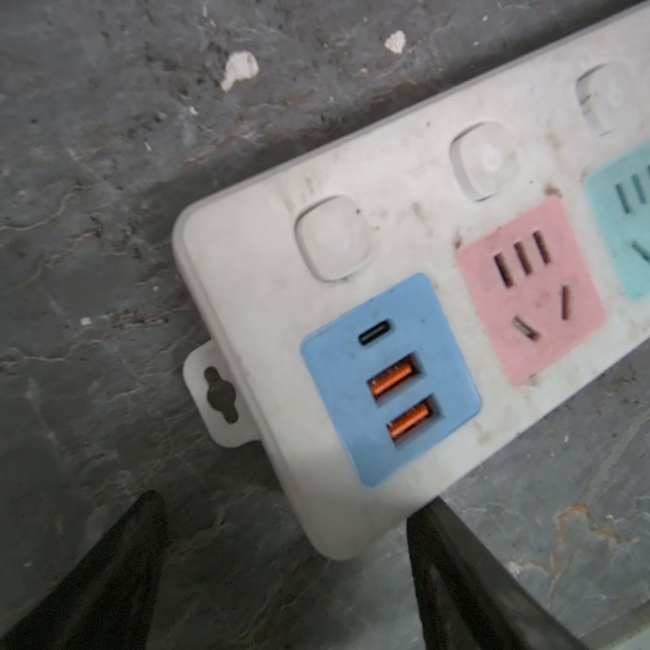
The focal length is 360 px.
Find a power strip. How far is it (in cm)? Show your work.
Location: (424, 278)
Opposite edges: (451, 90), (582, 385)
Span in pixels = √((582 - 451)² + (385 - 90)²) = 323 px
True span ≈ 7.5 cm
Distance from the camera = focal length · true span / span in pixels = 360 · 7.5 / 323 = 8.4 cm
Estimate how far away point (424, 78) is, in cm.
11.8
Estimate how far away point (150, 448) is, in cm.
9.7
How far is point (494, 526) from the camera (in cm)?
11.9
